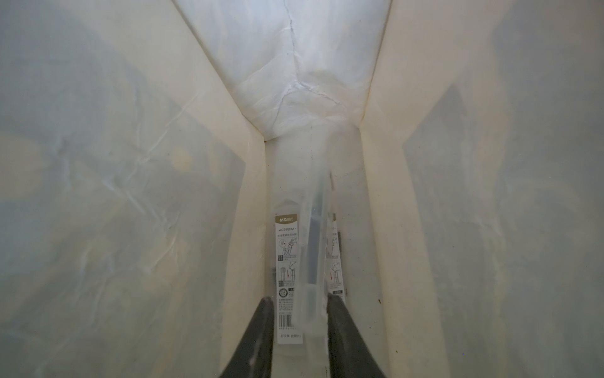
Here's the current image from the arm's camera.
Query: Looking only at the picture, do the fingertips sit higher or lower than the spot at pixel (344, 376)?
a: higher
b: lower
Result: a
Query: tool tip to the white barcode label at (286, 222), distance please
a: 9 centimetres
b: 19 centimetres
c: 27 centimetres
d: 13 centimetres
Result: d
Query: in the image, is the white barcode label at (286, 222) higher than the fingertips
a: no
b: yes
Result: b
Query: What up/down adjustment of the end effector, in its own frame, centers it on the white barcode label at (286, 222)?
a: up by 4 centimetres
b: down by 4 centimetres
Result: b
